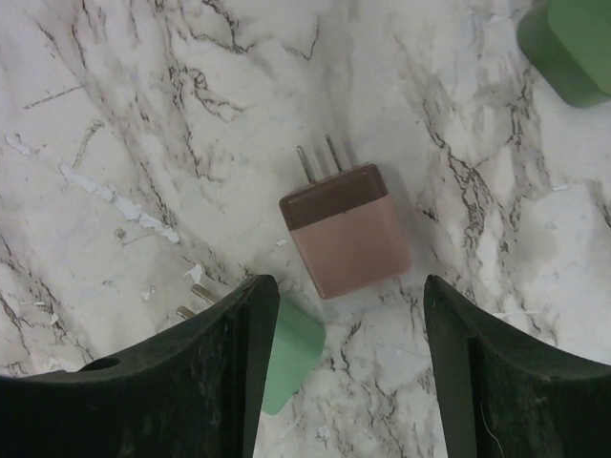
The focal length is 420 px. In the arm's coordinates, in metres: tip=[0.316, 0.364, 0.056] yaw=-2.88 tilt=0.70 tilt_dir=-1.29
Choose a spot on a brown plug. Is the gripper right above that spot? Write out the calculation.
Brown plug: pixel (347, 233)
Going straight down, the gripper lands at: (350, 274)
Error right in the picture: about -0.002 m
Error up in the picture: about 0.017 m
Picture right, in the arm's axes = (cos(yaw), sin(yaw)) = (cos(-2.88), sin(-2.88)) = (-0.966, -0.259)
Picture up, in the arm's axes = (-sin(yaw), cos(yaw)) = (0.259, -0.966)
Move = error right * picture right + error up * picture up = -0.002 * (-0.966, -0.259) + 0.017 * (0.259, -0.966) = (0.006, -0.016) m
Target = tip + move = (0.316, 0.364) + (0.006, -0.016) = (0.322, 0.348) m
Length of the move = sqrt(0.006^2 + (-0.016)^2) = 0.017 m
Lined up (within 0.02 m)? 0.017 < 0.02, so yes
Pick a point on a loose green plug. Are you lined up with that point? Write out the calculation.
Loose green plug: pixel (290, 357)
Going straight down, the gripper lands at: (350, 274)
Error right in the picture: about -0.025 m
Error up in the picture: about -0.036 m
Picture right, in the arm's axes = (cos(yaw), sin(yaw)) = (cos(-2.88), sin(-2.88)) = (-0.966, -0.259)
Picture up, in the arm's axes = (-sin(yaw), cos(yaw)) = (0.259, -0.966)
Move = error right * picture right + error up * picture up = -0.025 * (-0.966, -0.259) + (-0.036) * (0.259, -0.966) = (0.015, 0.041) m
Target = tip + move = (0.316, 0.364) + (0.015, 0.041) = (0.331, 0.405) m
Length of the move = sqrt(0.015^2 + 0.041^2) = 0.044 m
Lined up (within 0.02 m)? 0.044 >= 0.02, so no
